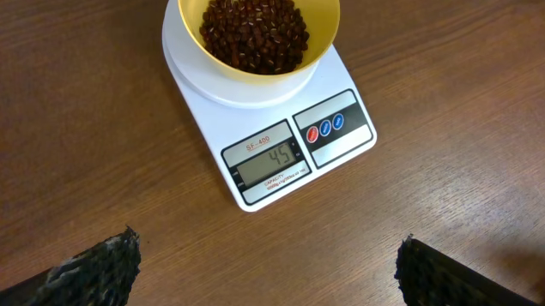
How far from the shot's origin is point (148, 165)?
0.254 meters

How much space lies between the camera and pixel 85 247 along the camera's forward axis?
0.776 feet

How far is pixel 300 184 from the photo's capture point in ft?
0.848

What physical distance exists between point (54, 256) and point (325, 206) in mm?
242

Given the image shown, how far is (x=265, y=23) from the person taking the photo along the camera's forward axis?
240 mm

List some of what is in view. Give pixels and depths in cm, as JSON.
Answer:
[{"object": "scale", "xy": [213, 117], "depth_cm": 24.6}]

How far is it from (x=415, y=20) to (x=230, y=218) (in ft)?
1.003

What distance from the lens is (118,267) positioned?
83mm

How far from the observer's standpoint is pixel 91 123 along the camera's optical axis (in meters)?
0.252

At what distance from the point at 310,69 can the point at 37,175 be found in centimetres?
25.6

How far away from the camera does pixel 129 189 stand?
24.9 cm

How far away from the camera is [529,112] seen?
329mm

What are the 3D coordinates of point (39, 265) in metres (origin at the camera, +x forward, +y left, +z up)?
(0.229, 0.193, -0.093)

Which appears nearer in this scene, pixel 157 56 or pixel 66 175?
pixel 66 175

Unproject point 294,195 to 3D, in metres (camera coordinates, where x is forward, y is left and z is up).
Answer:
(0.271, -0.022, -0.042)

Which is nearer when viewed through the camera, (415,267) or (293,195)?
(415,267)

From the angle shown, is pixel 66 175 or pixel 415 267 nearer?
pixel 415 267

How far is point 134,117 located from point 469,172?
1.163 feet
